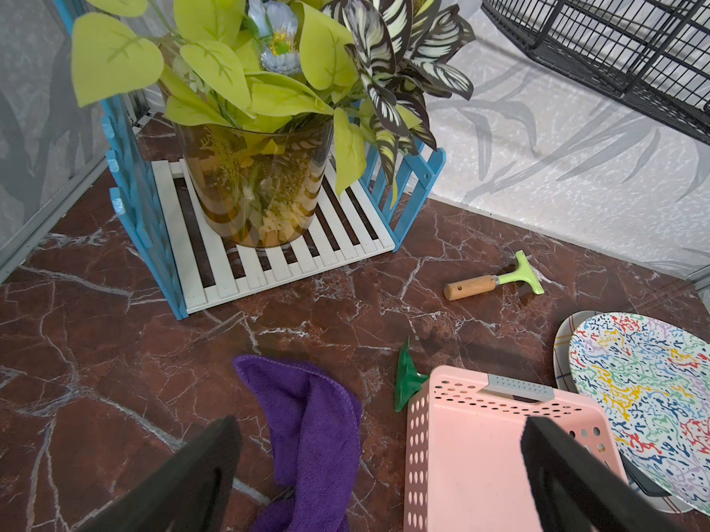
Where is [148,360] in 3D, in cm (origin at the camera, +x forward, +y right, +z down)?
(31.5, -20.2, 8.8)

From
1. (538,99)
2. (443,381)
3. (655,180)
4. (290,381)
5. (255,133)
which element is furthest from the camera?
(655,180)

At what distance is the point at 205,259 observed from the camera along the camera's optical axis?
0.368 metres

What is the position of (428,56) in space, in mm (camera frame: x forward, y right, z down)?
(235, 60, -158)

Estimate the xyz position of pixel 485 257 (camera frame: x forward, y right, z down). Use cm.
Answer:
(49.4, 22.5, -1.4)

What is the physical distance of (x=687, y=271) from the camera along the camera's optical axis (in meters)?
0.628

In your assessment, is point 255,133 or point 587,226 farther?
point 587,226

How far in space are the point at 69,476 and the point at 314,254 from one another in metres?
0.285

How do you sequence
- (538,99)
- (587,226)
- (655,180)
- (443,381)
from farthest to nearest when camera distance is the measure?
(587,226), (655,180), (538,99), (443,381)

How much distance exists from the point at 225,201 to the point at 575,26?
0.464 m

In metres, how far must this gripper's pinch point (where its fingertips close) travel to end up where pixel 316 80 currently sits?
0.204

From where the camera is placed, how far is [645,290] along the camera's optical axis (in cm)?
55.0

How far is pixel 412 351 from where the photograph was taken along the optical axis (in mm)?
379

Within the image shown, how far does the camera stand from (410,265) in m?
0.449

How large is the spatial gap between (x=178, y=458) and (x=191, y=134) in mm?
250

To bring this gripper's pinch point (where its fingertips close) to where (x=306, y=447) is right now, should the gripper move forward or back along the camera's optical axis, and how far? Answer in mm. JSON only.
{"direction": "forward", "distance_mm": 178}

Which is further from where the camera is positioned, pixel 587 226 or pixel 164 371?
pixel 587 226

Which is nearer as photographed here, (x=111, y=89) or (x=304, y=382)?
(x=111, y=89)

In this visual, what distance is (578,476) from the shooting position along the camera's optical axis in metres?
0.064

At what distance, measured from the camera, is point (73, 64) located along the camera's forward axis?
137 millimetres

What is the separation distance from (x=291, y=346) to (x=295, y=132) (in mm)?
216

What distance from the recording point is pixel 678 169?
0.463 metres

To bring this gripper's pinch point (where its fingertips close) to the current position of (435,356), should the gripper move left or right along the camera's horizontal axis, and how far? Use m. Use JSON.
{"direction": "right", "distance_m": 0.098}

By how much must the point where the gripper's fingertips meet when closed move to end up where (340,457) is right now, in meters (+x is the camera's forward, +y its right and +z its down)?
(0.189, -0.021, 0.119)

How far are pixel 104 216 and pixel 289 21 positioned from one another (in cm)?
31.5

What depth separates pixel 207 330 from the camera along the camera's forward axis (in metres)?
0.340

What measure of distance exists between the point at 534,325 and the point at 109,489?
1.709 feet
